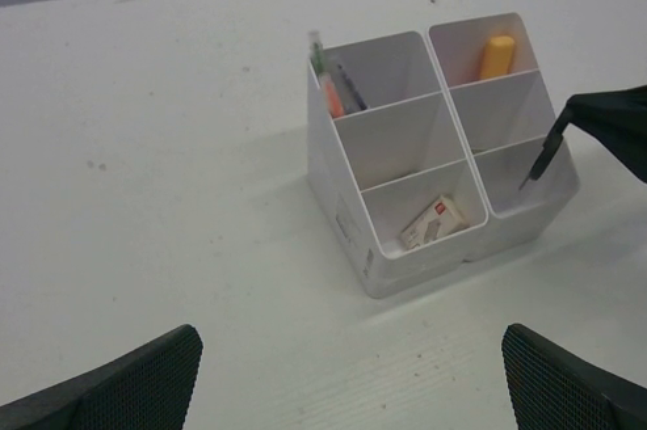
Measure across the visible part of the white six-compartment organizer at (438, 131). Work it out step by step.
Actual size ≈ 18.9 cm
Opposite edges: (392, 35), (472, 260)
Apparent size = √((472 − 392)² + (260 − 35)²) = 239 px
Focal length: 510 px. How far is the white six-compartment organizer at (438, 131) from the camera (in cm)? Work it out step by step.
Depth = focal length × actual size / apparent size = 510 × 18.9 / 239 = 40.3 cm
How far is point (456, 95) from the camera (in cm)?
39.6
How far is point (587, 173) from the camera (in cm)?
52.8
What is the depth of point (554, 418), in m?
0.113
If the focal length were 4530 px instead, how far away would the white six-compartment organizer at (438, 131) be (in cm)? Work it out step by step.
Depth = focal length × actual size / apparent size = 4530 × 18.9 / 239 = 358.2 cm
